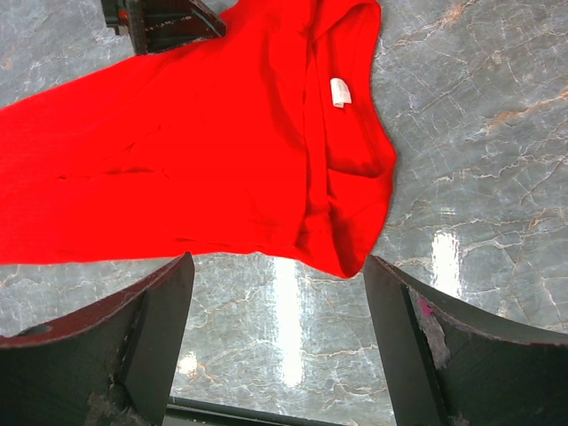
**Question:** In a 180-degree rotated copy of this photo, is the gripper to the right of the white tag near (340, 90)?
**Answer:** yes

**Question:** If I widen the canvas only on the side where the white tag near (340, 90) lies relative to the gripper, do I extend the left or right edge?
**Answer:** right

